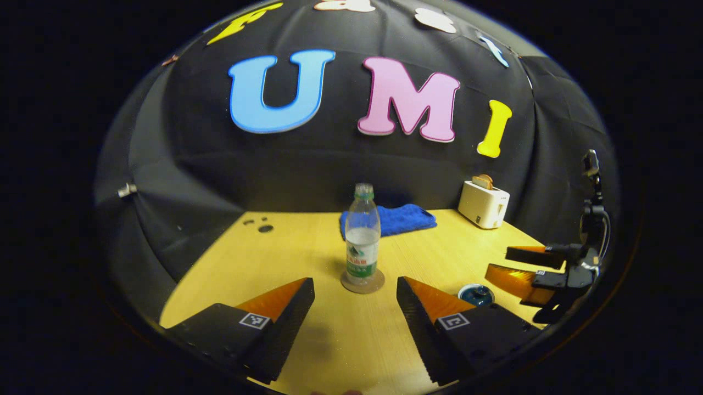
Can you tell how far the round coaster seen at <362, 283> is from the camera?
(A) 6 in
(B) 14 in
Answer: B
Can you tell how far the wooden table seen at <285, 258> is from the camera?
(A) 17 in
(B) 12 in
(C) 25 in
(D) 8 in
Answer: A
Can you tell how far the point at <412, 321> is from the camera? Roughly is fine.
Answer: 4 in
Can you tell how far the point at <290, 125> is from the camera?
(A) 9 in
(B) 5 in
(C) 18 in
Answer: C
